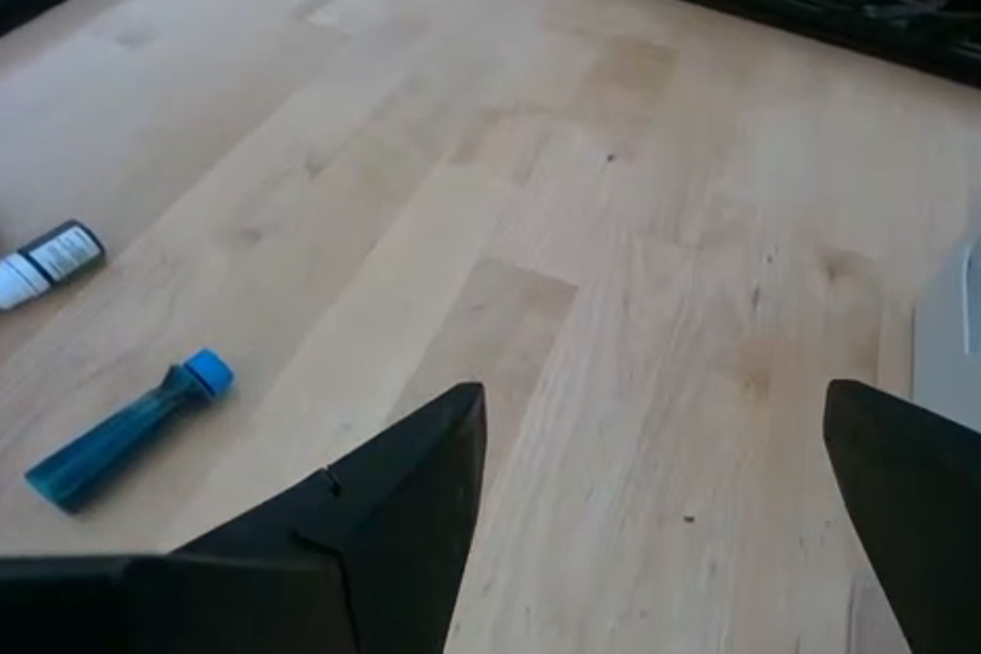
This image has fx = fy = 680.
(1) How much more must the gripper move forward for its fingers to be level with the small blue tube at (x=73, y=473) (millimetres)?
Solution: Approx. 84 millimeters.
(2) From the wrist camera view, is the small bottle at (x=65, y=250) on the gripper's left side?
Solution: Yep.
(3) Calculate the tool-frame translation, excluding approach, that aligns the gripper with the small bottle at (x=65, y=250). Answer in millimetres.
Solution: Left 220 millimeters, down 22 millimeters.
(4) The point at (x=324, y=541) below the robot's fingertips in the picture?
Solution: Yep.
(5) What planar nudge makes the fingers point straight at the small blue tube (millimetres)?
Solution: Left 177 millimeters, down 75 millimeters.
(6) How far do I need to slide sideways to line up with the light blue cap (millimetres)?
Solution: Left 152 millimeters.
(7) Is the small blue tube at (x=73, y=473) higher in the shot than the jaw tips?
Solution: Nope.
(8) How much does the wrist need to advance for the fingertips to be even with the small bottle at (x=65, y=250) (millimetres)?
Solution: Approx. 158 millimeters.
